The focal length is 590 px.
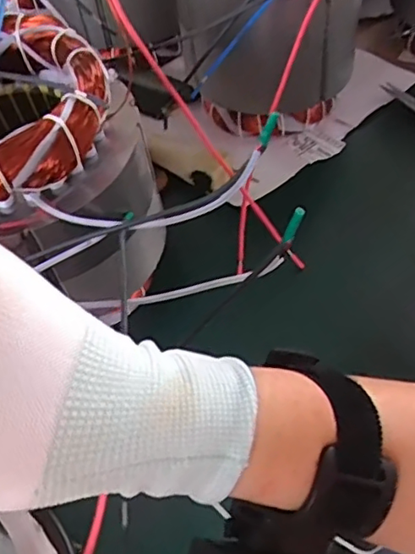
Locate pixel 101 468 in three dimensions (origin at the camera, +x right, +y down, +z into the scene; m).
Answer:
(-0.031, 0.057, 0.178)

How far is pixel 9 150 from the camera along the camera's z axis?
0.303 metres

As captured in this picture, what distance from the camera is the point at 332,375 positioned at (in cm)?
23.4

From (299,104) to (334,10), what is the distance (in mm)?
93

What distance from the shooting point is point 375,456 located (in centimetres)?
21.6

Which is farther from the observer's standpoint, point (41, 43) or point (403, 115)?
point (403, 115)

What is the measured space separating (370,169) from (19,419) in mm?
430

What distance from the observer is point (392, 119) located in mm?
550

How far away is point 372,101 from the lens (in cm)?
56.2

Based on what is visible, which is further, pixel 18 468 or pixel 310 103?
pixel 310 103

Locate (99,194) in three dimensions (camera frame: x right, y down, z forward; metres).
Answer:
(-0.062, -0.048, 0.345)

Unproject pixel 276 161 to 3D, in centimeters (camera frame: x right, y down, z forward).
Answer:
(6.4, -10.6, 52.9)

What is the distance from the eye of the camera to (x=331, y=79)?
50.5 cm

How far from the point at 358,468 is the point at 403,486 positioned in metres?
0.025

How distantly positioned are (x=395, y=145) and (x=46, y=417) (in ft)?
1.484

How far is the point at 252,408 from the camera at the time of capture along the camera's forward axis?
0.198 meters

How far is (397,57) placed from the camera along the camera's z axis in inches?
24.76

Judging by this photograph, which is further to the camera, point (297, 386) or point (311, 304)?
point (311, 304)

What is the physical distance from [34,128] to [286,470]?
0.689 ft

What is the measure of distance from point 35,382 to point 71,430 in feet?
0.056

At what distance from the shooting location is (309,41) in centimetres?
47.2

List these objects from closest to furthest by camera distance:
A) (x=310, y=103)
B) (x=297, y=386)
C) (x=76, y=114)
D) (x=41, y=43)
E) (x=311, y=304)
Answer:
(x=297, y=386), (x=76, y=114), (x=41, y=43), (x=311, y=304), (x=310, y=103)

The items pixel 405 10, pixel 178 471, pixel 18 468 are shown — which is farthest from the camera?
pixel 405 10
